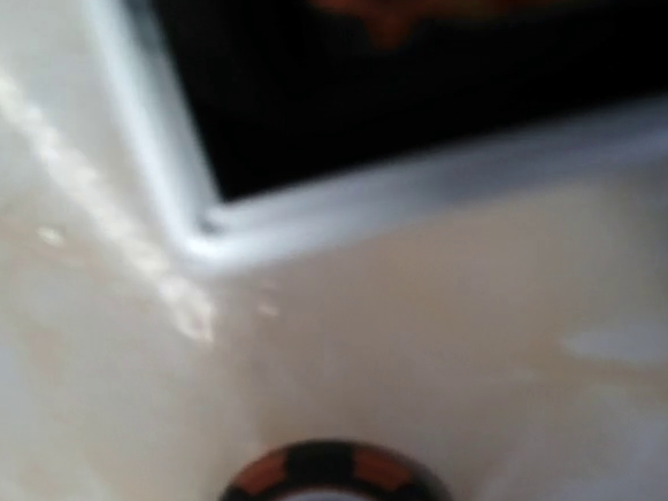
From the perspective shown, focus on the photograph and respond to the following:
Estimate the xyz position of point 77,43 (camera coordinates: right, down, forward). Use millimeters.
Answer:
(-36, -30, 77)

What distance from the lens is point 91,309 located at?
0.09m

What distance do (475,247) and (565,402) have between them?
0.03 metres

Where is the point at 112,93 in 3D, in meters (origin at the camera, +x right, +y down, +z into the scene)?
(-0.031, -0.022, 0.078)

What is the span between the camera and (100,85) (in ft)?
0.26

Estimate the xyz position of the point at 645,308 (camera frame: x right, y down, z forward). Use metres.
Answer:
(0.046, 0.009, 0.081)

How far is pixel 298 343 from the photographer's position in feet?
0.28

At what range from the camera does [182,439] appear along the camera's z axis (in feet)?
0.30

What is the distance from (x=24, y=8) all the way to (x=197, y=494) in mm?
82

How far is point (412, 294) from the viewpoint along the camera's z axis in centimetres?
8.3

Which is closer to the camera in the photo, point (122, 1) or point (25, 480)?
point (122, 1)

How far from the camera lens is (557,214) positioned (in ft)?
0.26

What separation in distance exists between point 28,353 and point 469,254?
2.82 inches

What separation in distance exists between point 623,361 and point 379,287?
0.04m

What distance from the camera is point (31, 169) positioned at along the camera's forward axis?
0.08 metres

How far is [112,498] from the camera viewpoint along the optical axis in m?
0.10

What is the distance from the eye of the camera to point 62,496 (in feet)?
0.32

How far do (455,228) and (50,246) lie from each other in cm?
6.0

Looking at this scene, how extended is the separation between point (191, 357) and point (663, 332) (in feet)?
0.24
